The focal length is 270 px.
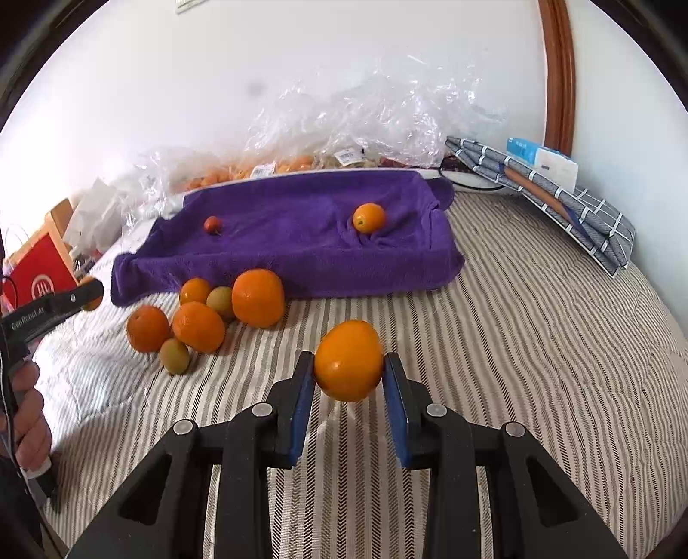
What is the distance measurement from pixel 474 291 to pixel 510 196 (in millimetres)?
269

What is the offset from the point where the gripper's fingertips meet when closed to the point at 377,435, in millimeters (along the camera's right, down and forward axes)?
(14, 39, -4)

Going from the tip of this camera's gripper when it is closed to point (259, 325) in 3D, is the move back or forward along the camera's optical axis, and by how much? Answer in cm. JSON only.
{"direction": "forward", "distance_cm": 4.9}

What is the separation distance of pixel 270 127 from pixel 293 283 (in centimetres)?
40.6

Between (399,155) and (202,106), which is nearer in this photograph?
(399,155)

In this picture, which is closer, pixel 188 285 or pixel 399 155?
pixel 188 285

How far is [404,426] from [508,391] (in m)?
0.105

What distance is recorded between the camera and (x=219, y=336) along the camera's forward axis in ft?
0.557

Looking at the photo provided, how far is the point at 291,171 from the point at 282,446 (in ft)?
1.399

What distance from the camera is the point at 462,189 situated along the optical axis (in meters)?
0.352

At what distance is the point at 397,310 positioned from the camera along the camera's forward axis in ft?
0.636

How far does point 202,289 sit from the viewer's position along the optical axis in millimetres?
195

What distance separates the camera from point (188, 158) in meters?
0.394

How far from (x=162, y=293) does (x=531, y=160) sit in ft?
1.752

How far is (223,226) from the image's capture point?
31.5cm

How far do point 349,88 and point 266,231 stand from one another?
1.108 ft

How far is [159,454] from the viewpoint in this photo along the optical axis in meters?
0.048

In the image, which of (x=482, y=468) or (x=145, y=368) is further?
(x=145, y=368)

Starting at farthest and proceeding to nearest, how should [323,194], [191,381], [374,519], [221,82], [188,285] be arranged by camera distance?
[221,82] → [323,194] → [188,285] → [191,381] → [374,519]

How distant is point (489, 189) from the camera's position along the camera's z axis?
1.077ft

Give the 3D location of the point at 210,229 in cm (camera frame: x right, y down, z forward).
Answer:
(-17.3, -7.9, 29.4)

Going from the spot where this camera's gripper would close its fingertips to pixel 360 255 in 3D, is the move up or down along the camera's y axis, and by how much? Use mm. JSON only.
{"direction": "up", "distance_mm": 63}

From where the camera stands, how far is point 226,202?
1.166 feet

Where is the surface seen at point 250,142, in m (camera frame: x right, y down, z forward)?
(-0.197, -0.301, 0.445)

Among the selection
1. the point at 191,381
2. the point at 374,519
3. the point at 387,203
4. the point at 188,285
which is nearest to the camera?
the point at 374,519

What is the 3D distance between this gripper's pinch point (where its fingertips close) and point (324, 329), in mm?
60

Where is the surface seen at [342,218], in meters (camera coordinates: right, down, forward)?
(-0.007, -0.080, 0.282)
